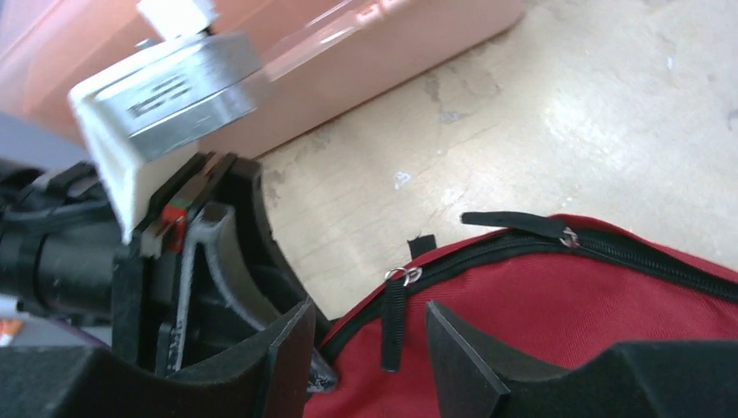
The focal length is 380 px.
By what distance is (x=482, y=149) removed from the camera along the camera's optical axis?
31.3cm

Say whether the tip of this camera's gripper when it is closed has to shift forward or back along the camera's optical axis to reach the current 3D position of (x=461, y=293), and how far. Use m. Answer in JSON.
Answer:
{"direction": "forward", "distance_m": 0.033}

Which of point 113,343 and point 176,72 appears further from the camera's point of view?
point 113,343

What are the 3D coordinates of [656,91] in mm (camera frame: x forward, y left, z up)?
(262, -197, 86)

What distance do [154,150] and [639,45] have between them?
0.324 metres

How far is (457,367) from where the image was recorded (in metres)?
0.091

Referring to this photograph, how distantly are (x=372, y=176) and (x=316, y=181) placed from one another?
0.066 meters

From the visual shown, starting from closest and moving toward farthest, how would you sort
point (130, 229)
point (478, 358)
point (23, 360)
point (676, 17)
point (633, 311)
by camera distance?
point (23, 360) < point (478, 358) < point (130, 229) < point (633, 311) < point (676, 17)

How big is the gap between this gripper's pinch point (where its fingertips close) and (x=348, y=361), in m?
0.071

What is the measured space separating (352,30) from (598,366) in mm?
271

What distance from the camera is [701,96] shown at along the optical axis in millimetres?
248

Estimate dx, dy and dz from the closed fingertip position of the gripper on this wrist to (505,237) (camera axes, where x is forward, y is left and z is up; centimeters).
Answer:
(3.0, -6.3, 2.5)

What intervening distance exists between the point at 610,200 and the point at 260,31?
274 mm

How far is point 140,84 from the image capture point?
11.0 cm

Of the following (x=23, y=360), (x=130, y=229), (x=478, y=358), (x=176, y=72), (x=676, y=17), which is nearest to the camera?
(x=23, y=360)

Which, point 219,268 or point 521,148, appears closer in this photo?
point 219,268

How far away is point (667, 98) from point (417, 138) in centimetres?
18.6

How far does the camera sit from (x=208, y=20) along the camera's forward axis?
11.2 cm

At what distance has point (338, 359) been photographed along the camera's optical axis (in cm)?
20.2

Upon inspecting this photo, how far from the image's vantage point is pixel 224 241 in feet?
0.464

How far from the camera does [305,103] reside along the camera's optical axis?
0.348 metres

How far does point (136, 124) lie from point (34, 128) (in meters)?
0.538

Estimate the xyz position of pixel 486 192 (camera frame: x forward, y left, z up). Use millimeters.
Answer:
(302, -88, 17)

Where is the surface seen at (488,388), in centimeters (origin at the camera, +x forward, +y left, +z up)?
(6.7, -2.0, -3.1)

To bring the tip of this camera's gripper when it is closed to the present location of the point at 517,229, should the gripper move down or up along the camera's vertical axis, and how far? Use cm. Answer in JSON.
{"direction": "up", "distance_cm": 2.9}

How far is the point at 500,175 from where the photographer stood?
0.300 metres

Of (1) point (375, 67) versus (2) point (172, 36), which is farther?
(1) point (375, 67)
